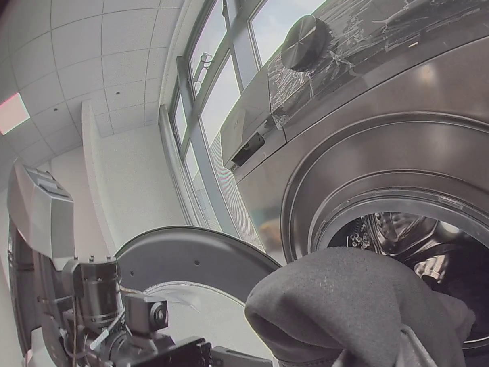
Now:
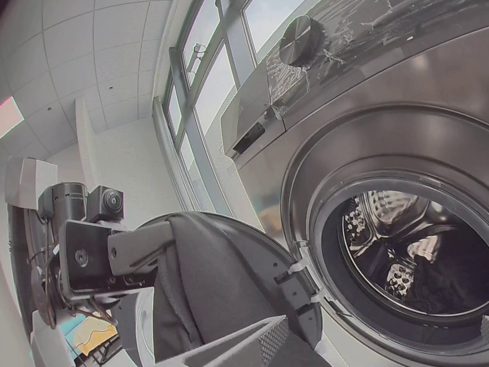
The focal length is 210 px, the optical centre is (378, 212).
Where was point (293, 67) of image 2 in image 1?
[296, 72]
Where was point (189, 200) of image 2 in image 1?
[192, 209]
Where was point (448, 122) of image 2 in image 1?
[472, 134]
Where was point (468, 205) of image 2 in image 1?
out of view
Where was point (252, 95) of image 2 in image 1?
[254, 104]
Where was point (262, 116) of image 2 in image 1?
[261, 125]
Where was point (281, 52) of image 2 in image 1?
[283, 55]
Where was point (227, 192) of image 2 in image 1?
[231, 204]
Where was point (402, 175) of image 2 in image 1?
[417, 194]
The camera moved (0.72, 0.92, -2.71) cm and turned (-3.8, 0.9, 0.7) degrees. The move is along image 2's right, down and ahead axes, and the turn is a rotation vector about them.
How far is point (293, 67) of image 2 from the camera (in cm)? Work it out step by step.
Match in image 1: (296, 72)
Lens distortion: too large to triangulate
Estimated depth: about 20.6 cm
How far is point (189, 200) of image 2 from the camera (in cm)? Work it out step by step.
Match in image 1: (192, 209)
Lens distortion: too large to triangulate
Estimated depth: about 256.7 cm
